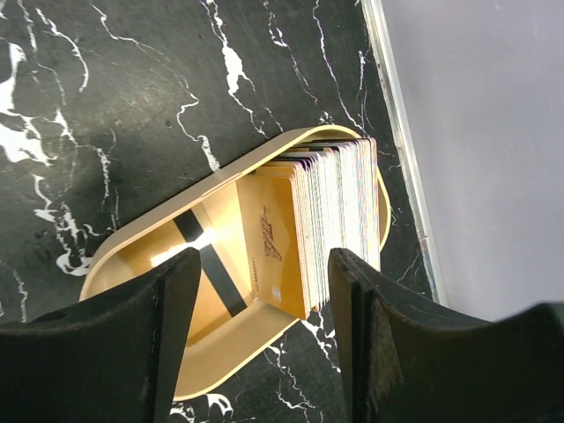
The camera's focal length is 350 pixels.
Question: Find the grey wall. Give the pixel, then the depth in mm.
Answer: <493, 132>, 260 millimetres

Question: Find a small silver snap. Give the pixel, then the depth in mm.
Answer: I don't see a small silver snap.

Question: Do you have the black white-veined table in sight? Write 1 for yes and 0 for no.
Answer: 1

